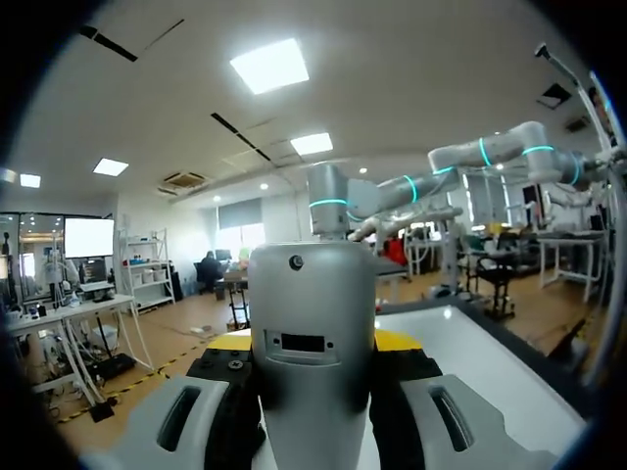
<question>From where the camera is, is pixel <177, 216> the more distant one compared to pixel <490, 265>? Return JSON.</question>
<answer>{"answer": true}</answer>
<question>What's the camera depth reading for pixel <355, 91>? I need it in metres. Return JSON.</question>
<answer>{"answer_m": 1.88}</answer>
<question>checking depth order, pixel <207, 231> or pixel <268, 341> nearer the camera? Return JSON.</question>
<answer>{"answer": "pixel <268, 341>"}</answer>
